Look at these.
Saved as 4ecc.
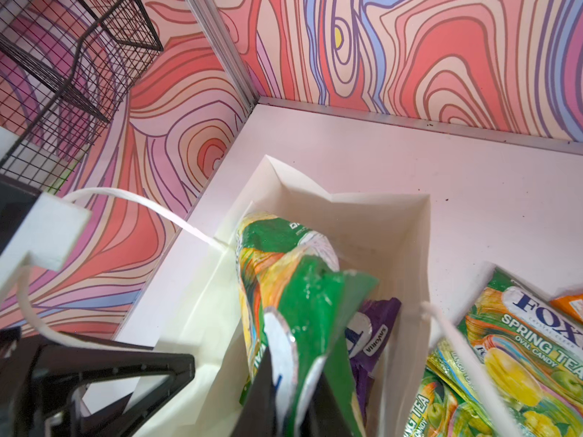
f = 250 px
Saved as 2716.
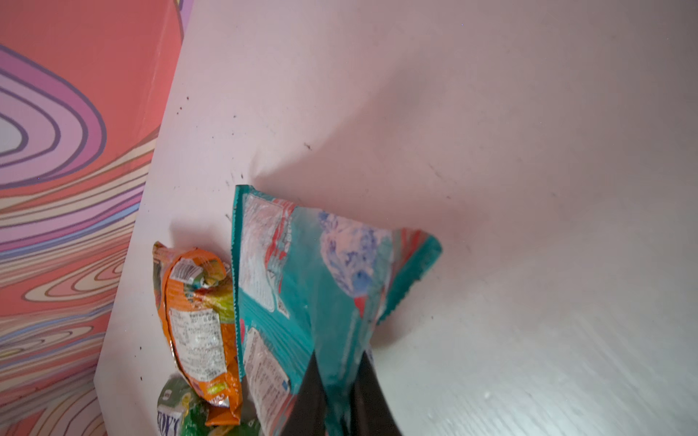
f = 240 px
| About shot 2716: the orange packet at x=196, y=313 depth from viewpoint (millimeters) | 194 |
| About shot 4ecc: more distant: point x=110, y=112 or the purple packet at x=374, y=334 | point x=110, y=112 |
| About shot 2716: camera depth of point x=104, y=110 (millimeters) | 270 |
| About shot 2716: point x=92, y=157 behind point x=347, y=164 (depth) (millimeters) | 159 |
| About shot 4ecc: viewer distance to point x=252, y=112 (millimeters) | 621 |
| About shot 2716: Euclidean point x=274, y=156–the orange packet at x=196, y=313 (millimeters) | 132 |
